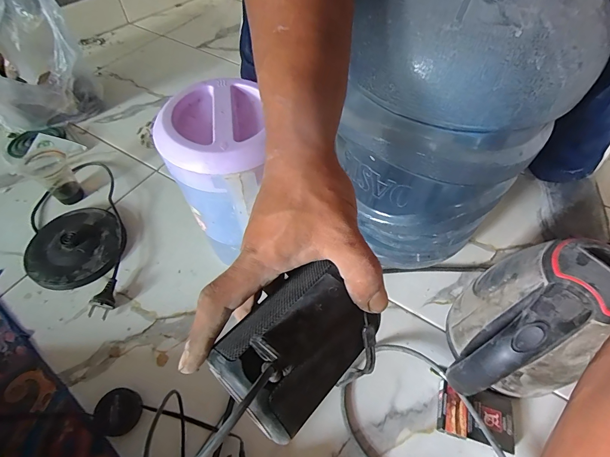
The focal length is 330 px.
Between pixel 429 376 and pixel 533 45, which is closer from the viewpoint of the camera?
pixel 533 45

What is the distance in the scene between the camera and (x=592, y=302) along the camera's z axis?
0.294 m

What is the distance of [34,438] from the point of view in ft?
1.345

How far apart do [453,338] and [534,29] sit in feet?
1.216

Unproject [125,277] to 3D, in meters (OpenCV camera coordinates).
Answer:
(-0.293, 0.080, 0.537)

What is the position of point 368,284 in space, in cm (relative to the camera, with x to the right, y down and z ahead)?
(3.8, 3.4, 19.6)

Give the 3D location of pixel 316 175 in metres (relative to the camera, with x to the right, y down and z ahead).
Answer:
(0.007, -0.033, 0.201)

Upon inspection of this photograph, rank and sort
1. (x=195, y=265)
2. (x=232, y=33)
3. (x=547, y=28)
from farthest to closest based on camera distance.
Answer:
(x=232, y=33)
(x=195, y=265)
(x=547, y=28)

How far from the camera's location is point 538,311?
29.9cm

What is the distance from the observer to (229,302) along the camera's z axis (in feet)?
0.655

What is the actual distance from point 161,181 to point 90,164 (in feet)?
0.518

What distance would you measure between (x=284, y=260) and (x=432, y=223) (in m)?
0.282

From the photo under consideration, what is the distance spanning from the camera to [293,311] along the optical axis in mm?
199

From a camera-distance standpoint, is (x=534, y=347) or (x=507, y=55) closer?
(x=507, y=55)

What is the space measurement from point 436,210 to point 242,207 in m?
0.242

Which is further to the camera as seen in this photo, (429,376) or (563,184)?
(563,184)

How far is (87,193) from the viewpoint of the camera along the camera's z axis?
632mm

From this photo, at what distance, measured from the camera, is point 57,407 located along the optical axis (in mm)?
424

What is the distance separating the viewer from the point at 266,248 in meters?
0.204

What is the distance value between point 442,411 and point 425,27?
0.430 m

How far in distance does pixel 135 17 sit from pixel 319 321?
1.199 metres

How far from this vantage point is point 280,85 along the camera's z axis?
0.687 feet

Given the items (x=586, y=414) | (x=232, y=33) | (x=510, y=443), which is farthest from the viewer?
(x=232, y=33)
